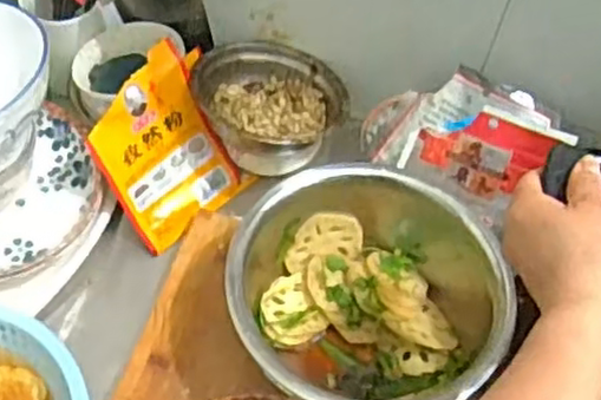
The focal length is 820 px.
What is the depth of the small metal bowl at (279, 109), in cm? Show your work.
Endpoints: (194, 96), (349, 96)
Real size ≈ 15.2 cm
Size in the image = 349 - 194 = 155 px
Distance = focal length × real size / size in the image = 820 × 15.2 / 155 = 80.4 cm
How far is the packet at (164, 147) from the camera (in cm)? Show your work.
Endpoints: (147, 53), (231, 198)
Real size ≈ 15.6 cm
Size in the image = √((231 - 147)² + (198 - 53)²) = 168 px
Distance = focal length × real size / size in the image = 820 × 15.6 / 168 = 76.1 cm
